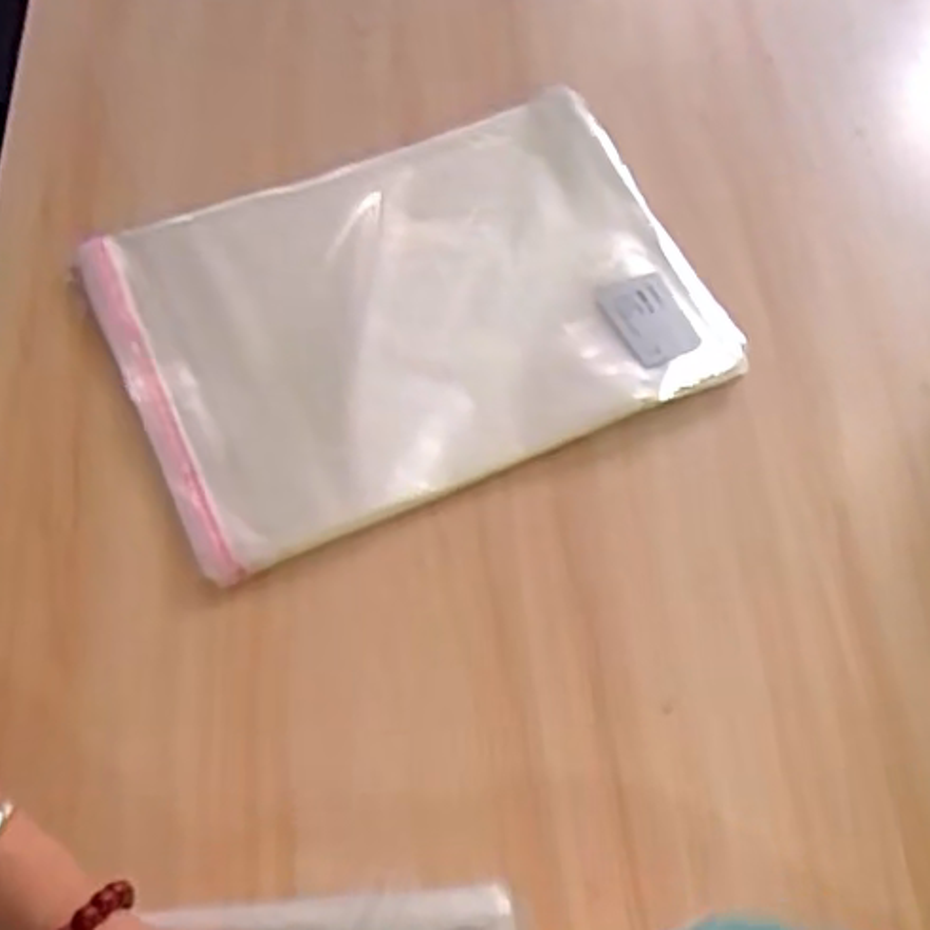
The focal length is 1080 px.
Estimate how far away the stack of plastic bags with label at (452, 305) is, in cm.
66.4
